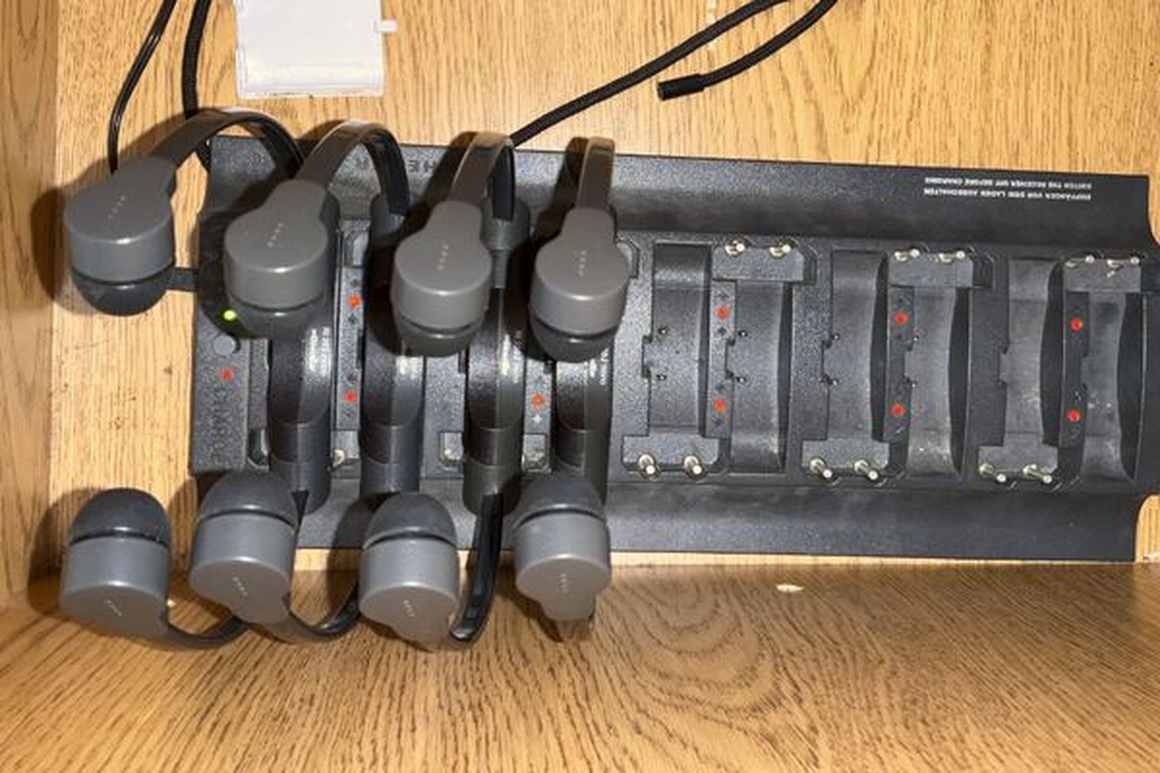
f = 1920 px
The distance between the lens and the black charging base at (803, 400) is 897mm.
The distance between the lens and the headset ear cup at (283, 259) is 642mm.
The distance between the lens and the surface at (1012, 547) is 935mm.
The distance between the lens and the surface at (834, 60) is 963mm.
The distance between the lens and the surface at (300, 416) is 824mm.
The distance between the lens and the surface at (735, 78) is 955mm.
